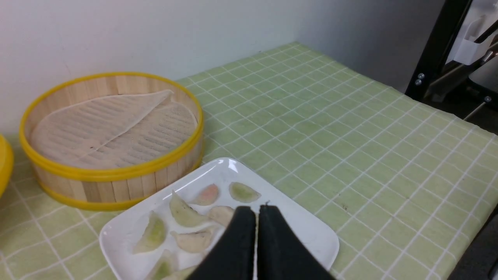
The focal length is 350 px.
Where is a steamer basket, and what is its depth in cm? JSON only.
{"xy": [106, 189], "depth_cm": 46.1}
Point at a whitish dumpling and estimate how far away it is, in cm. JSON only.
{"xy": [153, 237], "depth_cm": 43.3}
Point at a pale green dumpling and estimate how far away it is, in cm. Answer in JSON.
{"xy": [244, 195], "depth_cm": 52.0}
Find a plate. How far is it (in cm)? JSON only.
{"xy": [223, 171], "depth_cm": 54.4}
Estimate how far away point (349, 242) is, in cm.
48.4
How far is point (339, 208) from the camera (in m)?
0.53
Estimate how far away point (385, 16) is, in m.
1.30
